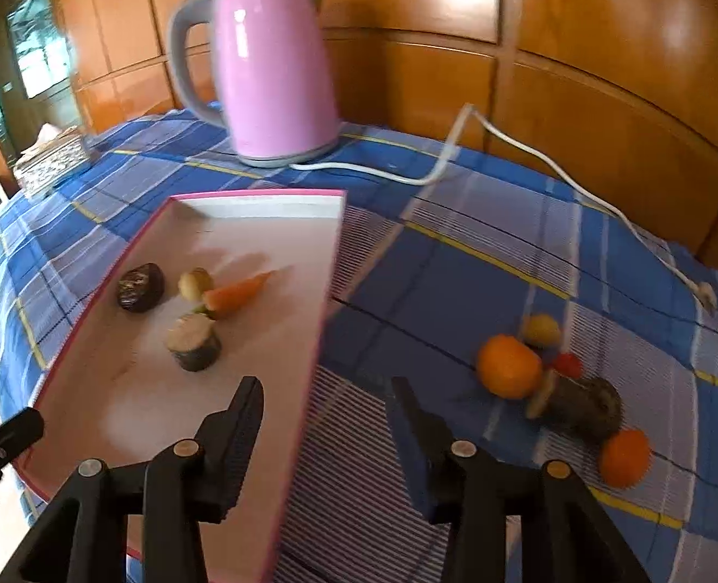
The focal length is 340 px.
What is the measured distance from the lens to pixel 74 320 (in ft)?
0.716

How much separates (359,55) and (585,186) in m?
0.373

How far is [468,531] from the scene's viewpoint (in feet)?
0.167

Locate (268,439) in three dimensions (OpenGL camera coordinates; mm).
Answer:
(-48, -82, -165)

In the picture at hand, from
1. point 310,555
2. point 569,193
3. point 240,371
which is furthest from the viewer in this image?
point 569,193

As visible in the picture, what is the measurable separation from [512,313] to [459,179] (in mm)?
189

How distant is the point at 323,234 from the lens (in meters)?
0.280

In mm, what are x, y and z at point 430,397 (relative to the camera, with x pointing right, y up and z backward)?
(44, -64, -193)

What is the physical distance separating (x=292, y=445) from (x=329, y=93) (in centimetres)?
37.3

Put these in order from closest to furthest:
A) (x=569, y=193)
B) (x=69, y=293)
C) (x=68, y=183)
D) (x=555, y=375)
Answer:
(x=555, y=375), (x=69, y=293), (x=569, y=193), (x=68, y=183)

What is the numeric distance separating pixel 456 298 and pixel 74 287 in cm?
35.8

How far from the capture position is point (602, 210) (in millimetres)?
306

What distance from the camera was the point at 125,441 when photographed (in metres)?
0.155

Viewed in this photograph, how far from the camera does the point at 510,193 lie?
344 mm

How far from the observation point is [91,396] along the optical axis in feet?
0.564

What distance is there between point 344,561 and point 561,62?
19.97 inches

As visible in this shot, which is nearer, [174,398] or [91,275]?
[174,398]

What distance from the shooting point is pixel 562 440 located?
17.0 centimetres

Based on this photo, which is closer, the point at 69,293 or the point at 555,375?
the point at 555,375

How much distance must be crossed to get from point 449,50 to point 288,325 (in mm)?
404

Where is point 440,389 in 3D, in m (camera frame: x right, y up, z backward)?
(0.051, -0.060, -0.196)

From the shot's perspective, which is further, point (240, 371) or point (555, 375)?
point (240, 371)

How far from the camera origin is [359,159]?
38.4cm
